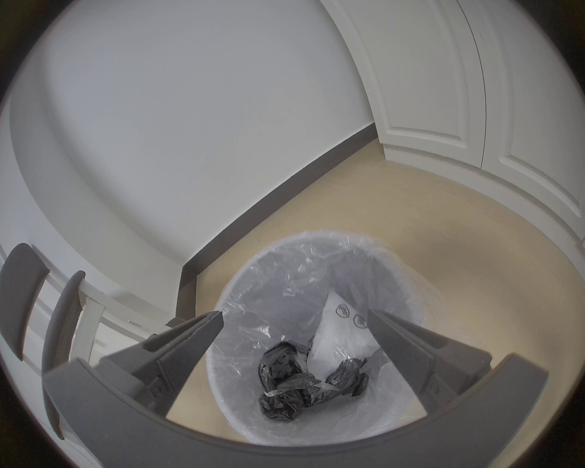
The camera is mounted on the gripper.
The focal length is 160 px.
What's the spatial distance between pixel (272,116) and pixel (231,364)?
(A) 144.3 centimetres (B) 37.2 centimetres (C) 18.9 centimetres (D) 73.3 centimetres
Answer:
D
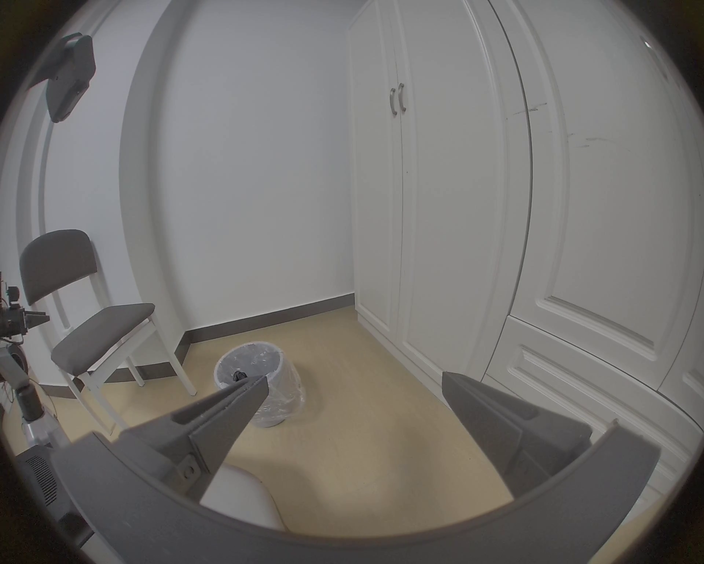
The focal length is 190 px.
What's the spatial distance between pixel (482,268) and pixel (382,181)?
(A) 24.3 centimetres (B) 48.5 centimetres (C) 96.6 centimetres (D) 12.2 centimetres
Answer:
B
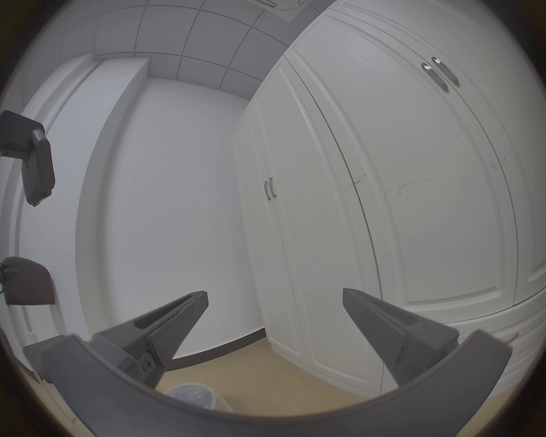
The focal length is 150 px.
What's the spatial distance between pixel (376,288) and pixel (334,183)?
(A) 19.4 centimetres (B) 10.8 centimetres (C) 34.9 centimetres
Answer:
C
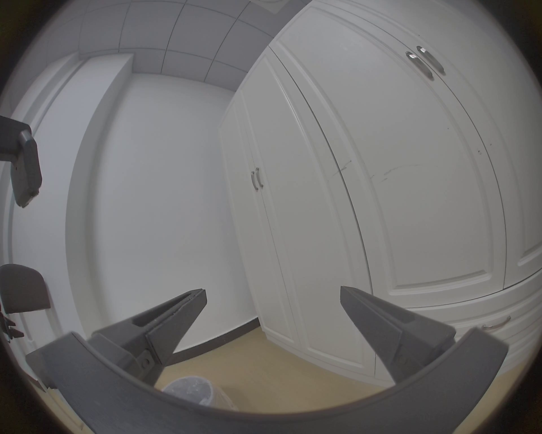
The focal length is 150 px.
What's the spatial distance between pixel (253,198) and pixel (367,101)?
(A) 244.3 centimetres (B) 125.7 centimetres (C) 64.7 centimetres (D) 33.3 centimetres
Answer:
C
